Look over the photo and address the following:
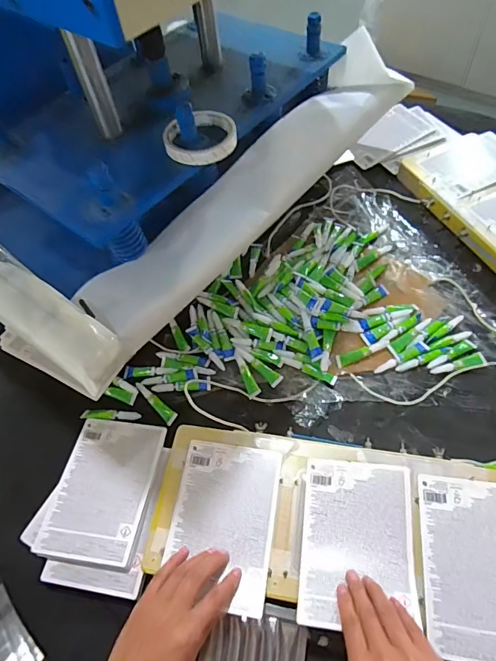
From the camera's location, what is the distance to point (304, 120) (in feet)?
2.004

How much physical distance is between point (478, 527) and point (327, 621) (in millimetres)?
189

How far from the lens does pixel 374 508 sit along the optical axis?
0.466m

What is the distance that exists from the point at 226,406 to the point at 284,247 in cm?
29.8

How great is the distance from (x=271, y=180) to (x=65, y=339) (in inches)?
13.13

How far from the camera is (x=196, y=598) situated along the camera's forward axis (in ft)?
1.305

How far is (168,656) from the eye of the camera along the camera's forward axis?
37.1cm

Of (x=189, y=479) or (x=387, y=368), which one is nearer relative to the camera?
(x=189, y=479)

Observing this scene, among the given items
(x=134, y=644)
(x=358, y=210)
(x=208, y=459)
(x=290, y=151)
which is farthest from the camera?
(x=358, y=210)

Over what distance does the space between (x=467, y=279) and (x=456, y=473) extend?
32.6 cm

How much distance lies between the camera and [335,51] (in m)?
0.625

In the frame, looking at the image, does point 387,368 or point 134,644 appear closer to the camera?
point 134,644

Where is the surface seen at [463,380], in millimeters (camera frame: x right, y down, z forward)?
(296, 68, 580)

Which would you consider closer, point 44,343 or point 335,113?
point 44,343

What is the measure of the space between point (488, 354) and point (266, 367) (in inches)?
12.46

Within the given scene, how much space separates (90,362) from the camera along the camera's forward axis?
0.472 metres

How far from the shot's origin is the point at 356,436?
1.811 ft

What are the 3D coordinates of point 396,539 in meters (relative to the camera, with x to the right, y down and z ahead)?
(0.158, 0.222, 0.448)

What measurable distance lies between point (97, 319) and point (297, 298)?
30.0 centimetres

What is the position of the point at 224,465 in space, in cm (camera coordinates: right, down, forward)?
(-2.8, 16.2, 50.8)

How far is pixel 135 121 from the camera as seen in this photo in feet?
1.847

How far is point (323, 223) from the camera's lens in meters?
0.743

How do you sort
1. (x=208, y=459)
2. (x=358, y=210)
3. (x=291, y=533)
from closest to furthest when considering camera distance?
(x=291, y=533), (x=208, y=459), (x=358, y=210)
